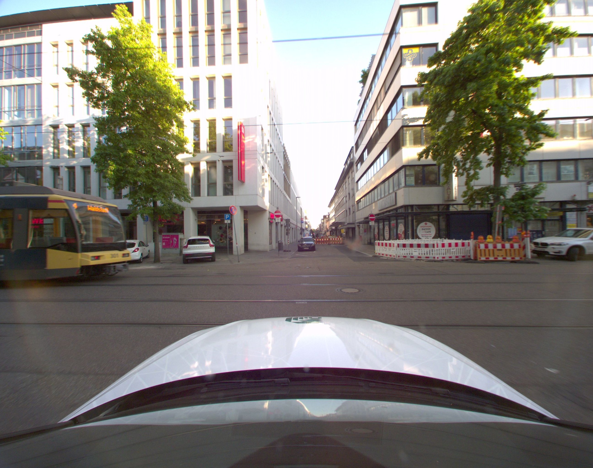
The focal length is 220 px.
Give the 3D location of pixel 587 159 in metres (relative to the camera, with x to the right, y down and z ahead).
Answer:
(21.31, -5.37, 16.48)

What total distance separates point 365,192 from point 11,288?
97.8 ft

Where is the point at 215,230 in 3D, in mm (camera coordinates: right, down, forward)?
(-8232, -197, 21372)

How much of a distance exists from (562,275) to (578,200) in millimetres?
15497

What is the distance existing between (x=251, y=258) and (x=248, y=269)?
16.6ft

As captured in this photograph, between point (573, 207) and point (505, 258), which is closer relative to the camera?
point (505, 258)

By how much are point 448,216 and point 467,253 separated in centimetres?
571

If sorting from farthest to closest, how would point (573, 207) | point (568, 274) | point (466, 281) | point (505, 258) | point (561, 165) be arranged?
point (561, 165) → point (573, 207) → point (505, 258) → point (568, 274) → point (466, 281)

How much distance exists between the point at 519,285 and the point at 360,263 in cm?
637

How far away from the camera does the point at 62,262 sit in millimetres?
7096

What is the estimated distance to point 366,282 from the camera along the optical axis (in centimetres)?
711

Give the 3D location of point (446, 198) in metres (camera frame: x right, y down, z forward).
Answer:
(10.98, -2.56, 16.72)

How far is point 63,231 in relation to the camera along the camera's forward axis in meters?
9.62

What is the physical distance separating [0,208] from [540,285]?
16533 mm

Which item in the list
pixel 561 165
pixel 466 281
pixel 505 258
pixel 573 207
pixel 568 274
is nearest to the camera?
pixel 466 281

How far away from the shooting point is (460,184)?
16725 millimetres

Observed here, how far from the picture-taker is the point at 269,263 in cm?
1295

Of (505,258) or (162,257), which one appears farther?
(162,257)

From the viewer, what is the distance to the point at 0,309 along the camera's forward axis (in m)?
5.01

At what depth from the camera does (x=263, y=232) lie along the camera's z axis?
2086 cm

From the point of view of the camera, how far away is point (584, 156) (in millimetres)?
16213

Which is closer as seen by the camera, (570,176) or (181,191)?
(181,191)

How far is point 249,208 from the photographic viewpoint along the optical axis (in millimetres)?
19319
